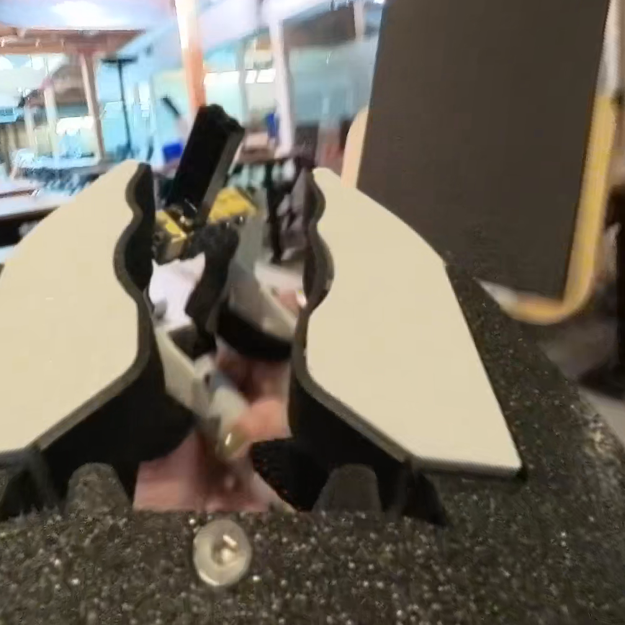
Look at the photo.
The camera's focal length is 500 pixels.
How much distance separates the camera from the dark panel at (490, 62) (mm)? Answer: 547 mm.
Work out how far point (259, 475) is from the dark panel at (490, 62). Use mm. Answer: 515 mm.
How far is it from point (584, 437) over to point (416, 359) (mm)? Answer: 22 mm.
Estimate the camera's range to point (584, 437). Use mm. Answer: 76 mm.
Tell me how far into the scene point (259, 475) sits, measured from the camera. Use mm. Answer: 235 mm.
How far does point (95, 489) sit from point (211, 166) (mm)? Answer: 129 mm.
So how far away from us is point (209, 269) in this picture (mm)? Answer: 242 mm.
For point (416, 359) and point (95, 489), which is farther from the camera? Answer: Point (416, 359).
